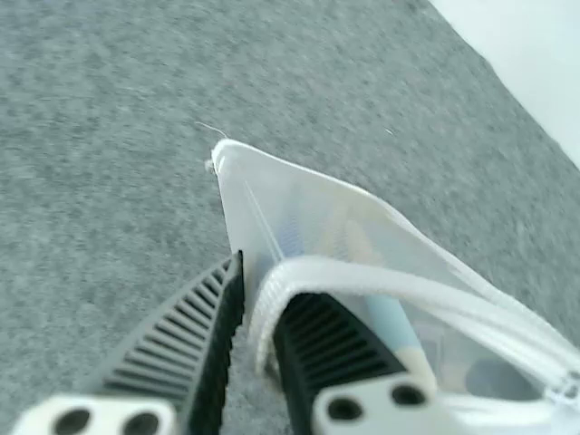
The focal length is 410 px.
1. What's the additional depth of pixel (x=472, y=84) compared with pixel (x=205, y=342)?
Looks like 25.5cm.
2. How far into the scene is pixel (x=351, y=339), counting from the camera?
It's 9.1cm away.
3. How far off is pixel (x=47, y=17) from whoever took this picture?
27.2cm.
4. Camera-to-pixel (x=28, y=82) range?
Roughly 25.8cm.
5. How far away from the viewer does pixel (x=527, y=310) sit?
The depth is 29.9cm.
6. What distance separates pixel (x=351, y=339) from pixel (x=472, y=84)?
I'd say 32.4cm.
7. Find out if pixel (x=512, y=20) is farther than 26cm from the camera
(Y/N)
Y
